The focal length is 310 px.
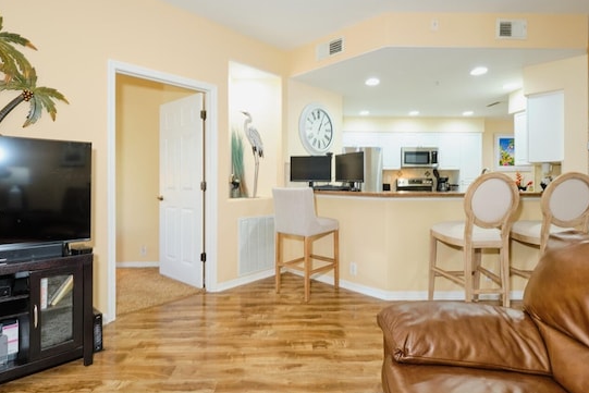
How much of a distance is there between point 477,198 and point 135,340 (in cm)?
265

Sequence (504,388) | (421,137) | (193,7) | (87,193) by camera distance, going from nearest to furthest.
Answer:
1. (504,388)
2. (87,193)
3. (193,7)
4. (421,137)

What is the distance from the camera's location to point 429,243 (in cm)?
289

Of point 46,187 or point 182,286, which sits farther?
point 182,286

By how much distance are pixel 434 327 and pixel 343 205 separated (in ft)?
7.46

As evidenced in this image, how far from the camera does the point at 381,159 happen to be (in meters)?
6.14

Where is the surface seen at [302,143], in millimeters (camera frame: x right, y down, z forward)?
(109, -681, 3960)

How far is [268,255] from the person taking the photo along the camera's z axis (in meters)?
3.68

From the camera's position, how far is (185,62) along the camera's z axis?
9.76ft

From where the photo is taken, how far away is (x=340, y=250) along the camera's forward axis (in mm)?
3347

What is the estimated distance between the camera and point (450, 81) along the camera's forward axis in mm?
3731

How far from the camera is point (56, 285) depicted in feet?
6.21

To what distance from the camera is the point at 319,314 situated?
2625 millimetres

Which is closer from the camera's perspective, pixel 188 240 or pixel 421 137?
pixel 188 240

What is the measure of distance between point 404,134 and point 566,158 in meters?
3.39

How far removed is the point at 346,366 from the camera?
1.83 meters

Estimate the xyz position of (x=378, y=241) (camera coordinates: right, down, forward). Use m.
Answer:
(0.83, 0.44, 2.99)

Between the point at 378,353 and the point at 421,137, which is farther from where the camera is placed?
the point at 421,137

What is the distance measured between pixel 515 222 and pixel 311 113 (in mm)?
2605

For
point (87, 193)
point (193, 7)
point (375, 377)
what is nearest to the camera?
point (375, 377)

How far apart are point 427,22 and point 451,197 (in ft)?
5.30

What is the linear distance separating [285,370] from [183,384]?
1.83ft

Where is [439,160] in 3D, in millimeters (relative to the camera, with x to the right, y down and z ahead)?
(2942, -726, 6110)
